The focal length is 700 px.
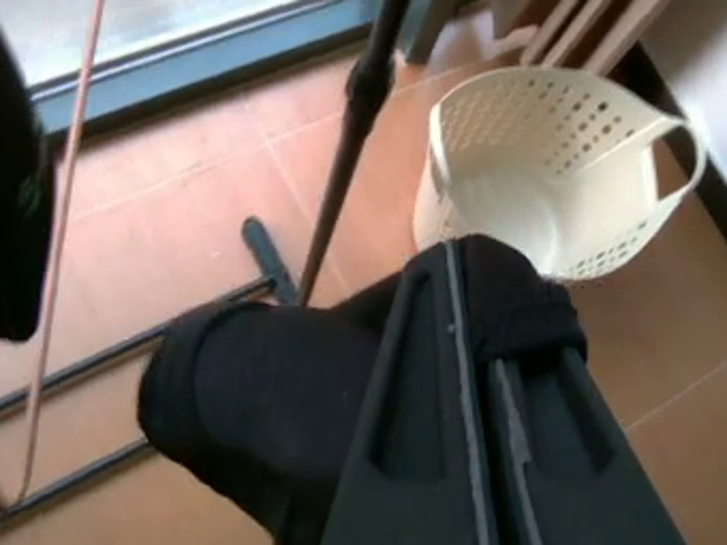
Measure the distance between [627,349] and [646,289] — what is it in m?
0.137

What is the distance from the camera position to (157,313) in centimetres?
122.4

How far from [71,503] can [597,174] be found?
1013 mm

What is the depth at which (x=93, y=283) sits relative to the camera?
1224 millimetres

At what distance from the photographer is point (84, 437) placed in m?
1.146

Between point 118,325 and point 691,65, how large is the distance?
1177 mm

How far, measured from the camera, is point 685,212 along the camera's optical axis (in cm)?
144.6

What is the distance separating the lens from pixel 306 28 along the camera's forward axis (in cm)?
140.4

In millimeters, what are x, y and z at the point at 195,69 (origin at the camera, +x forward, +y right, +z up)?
(1341, -312, 381)

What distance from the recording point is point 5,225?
1.819 ft

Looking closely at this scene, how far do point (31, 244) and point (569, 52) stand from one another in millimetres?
890

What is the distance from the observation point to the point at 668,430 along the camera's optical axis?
129.5 cm

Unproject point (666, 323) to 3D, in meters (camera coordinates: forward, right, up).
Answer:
(1.361, 0.613, -0.103)

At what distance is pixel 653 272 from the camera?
139.3 centimetres

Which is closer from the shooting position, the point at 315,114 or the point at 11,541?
the point at 11,541

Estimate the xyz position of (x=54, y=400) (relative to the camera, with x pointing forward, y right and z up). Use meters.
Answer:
(1.158, -0.501, -0.210)

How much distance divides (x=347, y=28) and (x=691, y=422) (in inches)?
40.90

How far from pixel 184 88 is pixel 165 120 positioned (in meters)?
0.070

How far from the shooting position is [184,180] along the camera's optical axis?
1306 mm
